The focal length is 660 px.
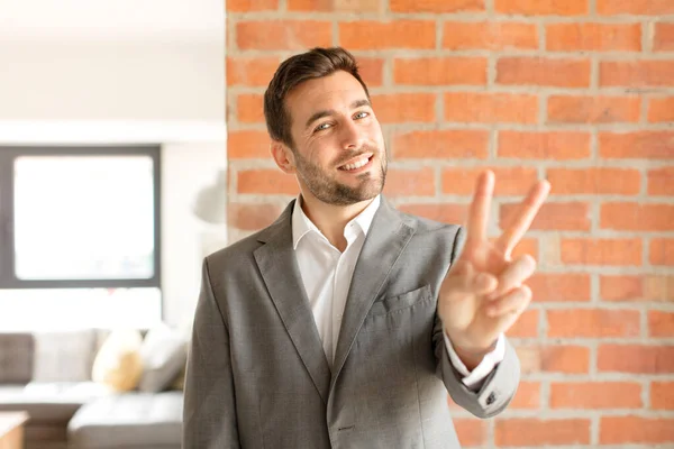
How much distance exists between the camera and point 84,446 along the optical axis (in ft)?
13.7

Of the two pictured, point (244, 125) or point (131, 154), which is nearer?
point (244, 125)

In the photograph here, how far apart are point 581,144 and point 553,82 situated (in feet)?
0.55

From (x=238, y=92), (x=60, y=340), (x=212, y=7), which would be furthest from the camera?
(x=60, y=340)

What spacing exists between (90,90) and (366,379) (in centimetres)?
445

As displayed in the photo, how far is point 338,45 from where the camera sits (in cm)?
159

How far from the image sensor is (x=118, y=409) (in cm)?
442

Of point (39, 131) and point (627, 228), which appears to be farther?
point (39, 131)

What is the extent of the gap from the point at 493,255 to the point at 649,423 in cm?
94

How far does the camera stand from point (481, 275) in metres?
0.97

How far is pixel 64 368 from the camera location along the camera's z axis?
526 cm

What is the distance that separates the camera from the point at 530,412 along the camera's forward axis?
63.9 inches

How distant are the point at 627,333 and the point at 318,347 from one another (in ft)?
2.74

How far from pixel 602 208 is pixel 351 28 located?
0.76 meters

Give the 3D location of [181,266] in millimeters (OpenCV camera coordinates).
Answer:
(-1422, 385, 6004)

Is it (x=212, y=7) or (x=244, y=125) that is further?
(x=212, y=7)

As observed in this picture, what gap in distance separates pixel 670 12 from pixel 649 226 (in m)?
0.53

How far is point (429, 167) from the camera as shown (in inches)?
63.4

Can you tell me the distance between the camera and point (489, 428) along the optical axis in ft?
5.31

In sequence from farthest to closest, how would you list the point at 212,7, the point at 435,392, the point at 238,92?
1. the point at 212,7
2. the point at 238,92
3. the point at 435,392

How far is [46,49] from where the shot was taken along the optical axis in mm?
4945

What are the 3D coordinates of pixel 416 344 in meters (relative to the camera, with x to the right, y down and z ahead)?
(0.15, 0.23, 1.28)

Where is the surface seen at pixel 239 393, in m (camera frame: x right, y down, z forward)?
(-0.20, 0.34, 1.33)
